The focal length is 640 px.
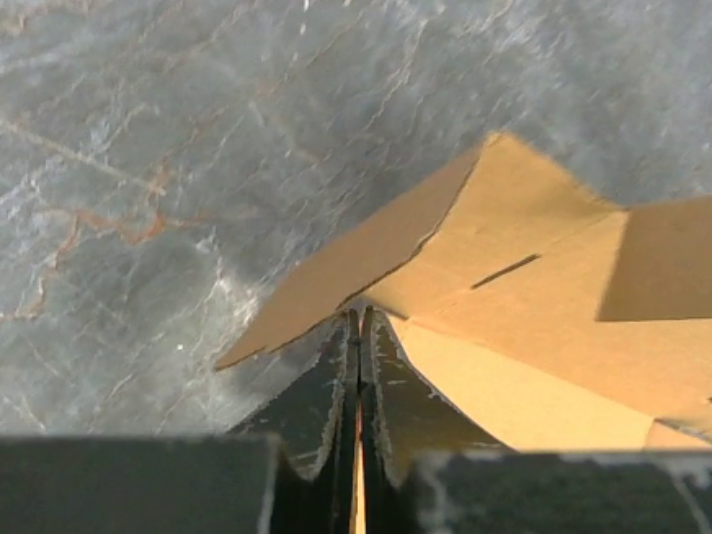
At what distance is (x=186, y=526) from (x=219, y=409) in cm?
22.0

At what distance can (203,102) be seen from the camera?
0.246 m

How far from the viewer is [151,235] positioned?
0.773ft

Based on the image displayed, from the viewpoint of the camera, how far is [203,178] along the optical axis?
9.63 inches

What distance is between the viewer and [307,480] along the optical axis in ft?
0.141

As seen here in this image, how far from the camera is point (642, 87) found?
356mm

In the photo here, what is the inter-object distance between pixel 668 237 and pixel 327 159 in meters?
0.144

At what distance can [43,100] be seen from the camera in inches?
8.70

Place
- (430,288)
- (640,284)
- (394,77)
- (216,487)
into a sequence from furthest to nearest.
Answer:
(394,77) → (430,288) → (640,284) → (216,487)

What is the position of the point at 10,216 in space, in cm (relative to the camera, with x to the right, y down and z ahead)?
(-11.6, -1.7, 21.5)

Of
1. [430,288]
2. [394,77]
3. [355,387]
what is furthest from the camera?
[394,77]

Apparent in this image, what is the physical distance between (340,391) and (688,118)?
14.04 inches

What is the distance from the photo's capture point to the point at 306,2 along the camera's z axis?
10.48 inches

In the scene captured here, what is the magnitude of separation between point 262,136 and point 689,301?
168 mm

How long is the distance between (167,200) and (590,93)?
23.0cm

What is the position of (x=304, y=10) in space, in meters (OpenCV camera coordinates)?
(-0.022, -0.108, 0.266)

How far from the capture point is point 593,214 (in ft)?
0.582

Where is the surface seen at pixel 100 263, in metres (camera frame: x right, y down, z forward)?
(-0.090, -0.001, 0.228)

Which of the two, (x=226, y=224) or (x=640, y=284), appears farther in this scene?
(x=226, y=224)

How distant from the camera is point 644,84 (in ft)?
1.169

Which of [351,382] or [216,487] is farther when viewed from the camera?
[351,382]

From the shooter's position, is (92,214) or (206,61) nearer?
(92,214)

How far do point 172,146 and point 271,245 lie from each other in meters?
0.054
